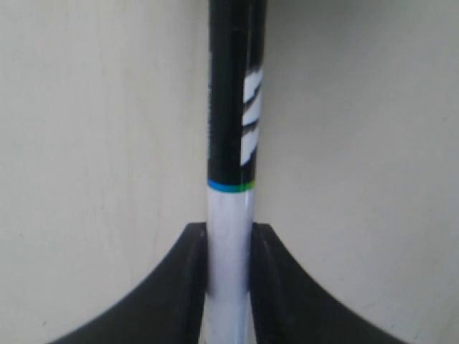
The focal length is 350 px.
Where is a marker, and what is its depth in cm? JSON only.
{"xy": [237, 25], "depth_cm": 7.9}
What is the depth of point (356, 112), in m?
0.119
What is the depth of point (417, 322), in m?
0.165
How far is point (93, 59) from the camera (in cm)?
11.4
